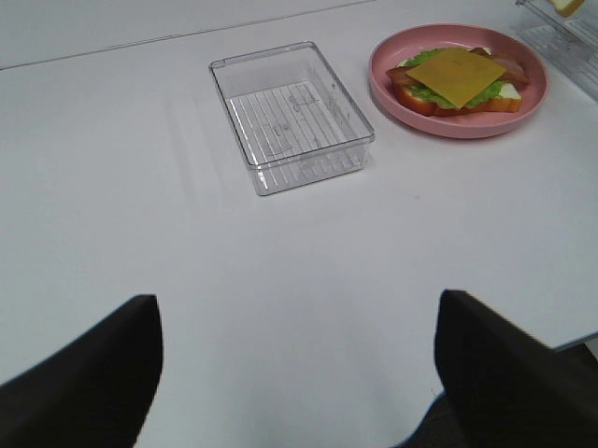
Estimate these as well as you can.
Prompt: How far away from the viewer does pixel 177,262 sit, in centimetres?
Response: 42.2cm.

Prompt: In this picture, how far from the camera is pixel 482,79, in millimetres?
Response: 532mm.

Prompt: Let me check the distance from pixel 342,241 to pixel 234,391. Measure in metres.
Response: 0.163m.

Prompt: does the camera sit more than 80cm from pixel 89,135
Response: No.

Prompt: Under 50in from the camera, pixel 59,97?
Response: Yes.

